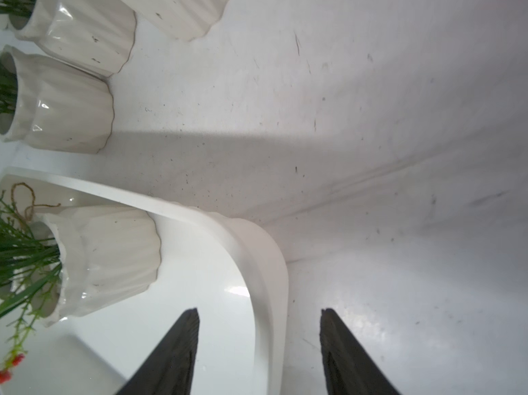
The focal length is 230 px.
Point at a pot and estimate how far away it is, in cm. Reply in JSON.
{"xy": [62, 117], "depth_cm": 23.1}
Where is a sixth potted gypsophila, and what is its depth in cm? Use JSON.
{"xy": [13, 251], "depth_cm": 17.0}
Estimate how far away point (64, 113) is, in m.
0.231
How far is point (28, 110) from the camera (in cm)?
21.1
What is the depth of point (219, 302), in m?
0.196
